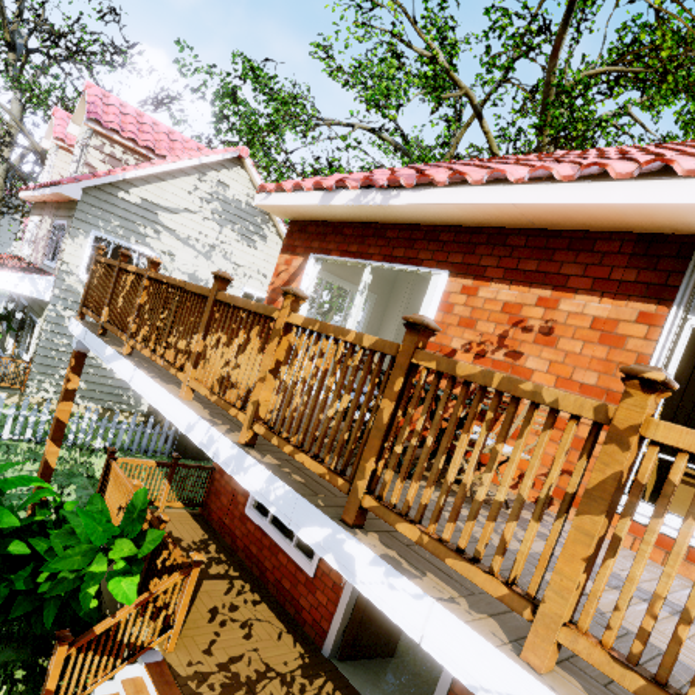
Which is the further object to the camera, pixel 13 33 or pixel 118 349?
pixel 13 33

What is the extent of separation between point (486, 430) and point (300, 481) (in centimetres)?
130

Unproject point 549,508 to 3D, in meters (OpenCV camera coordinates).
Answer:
(1.91, 1.53, 4.60)

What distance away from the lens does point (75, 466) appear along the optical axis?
36.2ft

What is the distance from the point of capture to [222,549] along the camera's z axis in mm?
7968

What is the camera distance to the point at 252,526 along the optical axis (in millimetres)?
7875

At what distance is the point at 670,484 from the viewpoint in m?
1.54

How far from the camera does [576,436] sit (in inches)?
182

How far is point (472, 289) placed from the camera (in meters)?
5.92

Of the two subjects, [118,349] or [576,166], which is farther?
[118,349]

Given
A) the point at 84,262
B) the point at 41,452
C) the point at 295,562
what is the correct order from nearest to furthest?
1. the point at 295,562
2. the point at 41,452
3. the point at 84,262

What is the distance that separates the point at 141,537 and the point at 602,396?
4.87 metres

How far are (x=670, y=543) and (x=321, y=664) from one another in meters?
4.27

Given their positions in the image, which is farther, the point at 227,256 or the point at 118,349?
the point at 227,256

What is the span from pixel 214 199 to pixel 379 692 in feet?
48.6

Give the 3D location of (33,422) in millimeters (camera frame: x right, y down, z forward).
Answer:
(-7562, 1840, 11728)

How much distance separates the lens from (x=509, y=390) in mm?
2001

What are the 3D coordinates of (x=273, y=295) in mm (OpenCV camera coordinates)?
(-1338, -899, 9054)

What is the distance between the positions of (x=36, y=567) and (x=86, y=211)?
1184cm

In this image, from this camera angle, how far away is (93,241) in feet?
48.2

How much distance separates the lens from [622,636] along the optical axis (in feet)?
7.13

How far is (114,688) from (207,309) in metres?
4.20

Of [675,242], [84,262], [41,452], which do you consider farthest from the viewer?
[84,262]
